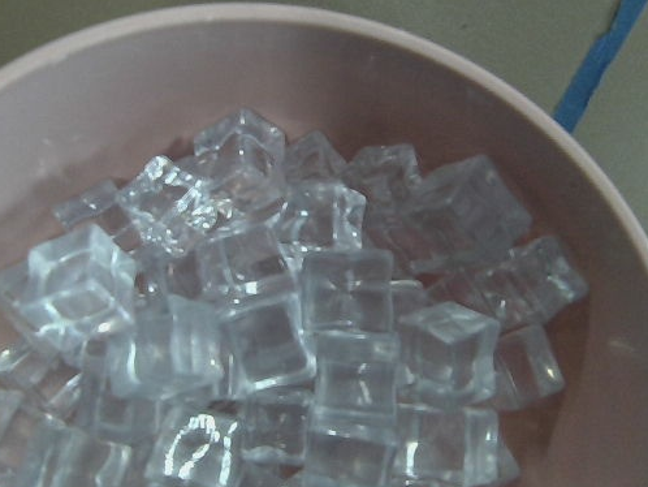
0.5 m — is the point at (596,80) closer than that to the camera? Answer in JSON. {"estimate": true}
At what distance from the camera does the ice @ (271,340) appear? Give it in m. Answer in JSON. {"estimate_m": 0.16}
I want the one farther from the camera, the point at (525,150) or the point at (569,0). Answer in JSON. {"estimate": "point at (569,0)"}
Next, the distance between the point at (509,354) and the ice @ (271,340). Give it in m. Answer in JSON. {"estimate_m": 0.07}
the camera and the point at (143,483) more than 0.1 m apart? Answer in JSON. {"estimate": true}
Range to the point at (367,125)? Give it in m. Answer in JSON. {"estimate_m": 0.17}
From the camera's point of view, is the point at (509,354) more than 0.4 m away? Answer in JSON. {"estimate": false}
